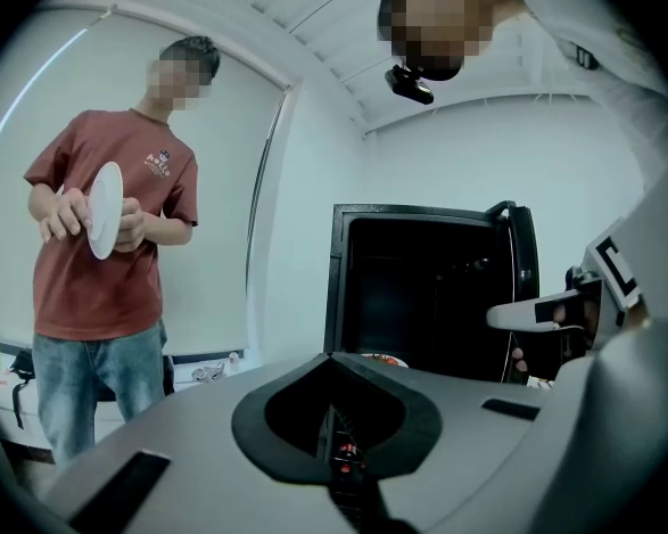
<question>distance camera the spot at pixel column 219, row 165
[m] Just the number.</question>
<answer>0.768</answer>
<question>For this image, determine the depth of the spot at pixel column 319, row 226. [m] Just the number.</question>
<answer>1.082</answer>
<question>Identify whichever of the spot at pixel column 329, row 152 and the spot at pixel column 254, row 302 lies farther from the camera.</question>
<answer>spot at pixel column 329, row 152</answer>
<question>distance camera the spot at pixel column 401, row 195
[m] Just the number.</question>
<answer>1.494</answer>
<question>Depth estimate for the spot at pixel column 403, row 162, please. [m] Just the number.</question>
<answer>1.504</answer>
